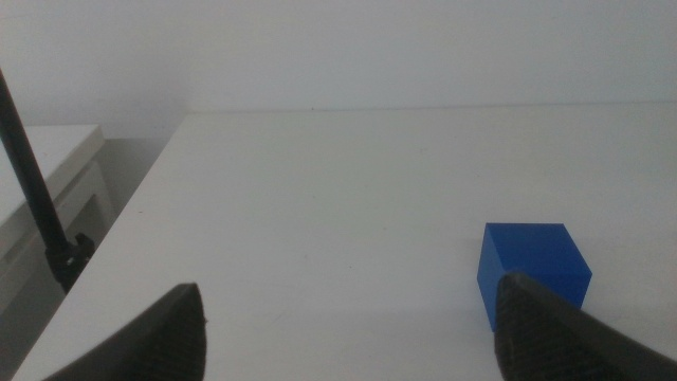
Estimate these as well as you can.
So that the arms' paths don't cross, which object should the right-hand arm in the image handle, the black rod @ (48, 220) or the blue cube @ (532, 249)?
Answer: the blue cube
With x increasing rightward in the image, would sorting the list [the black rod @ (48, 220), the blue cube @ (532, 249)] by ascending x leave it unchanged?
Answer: yes
